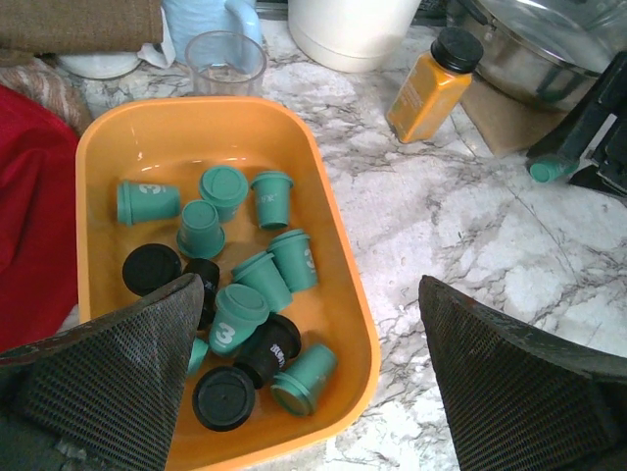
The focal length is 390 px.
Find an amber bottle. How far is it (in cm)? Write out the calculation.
Pixel: (441, 76)
Edge pixels: (411, 70), (456, 101)
Apparent span = sqrt((456 - 411)^2 + (101 - 70)^2) = 55 px
Real span: about 5.1 cm
Depth = focal length * real span / apparent span = 390 * 5.1 / 55 = 36.2 cm
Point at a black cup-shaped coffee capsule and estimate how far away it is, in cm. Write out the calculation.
Pixel: (272, 343)
Edge pixels: (244, 371), (294, 325)
Apparent span = sqrt((294 - 244)^2 + (371 - 325)^2) = 68 px
Real span: about 4.4 cm
Depth = focal length * real span / apparent span = 390 * 4.4 / 68 = 25.2 cm
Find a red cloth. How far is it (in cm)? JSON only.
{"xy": [37, 142], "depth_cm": 29.1}
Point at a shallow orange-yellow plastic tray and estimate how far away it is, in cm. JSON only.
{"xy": [153, 141], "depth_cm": 29.7}
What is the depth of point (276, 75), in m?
0.404
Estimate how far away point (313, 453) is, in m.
0.259
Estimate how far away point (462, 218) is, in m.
0.377
